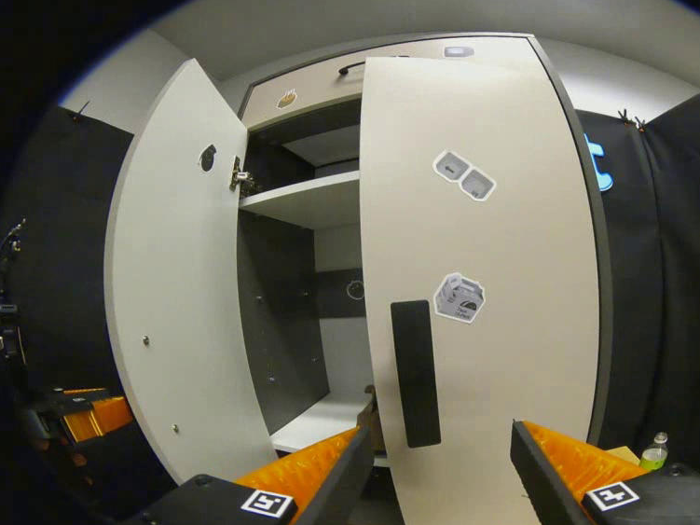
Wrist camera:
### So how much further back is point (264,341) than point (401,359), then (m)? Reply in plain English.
That's about 0.211 metres.

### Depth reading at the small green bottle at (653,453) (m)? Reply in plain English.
About 0.237 metres from the camera.

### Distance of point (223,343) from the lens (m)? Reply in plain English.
0.396 metres from the camera.

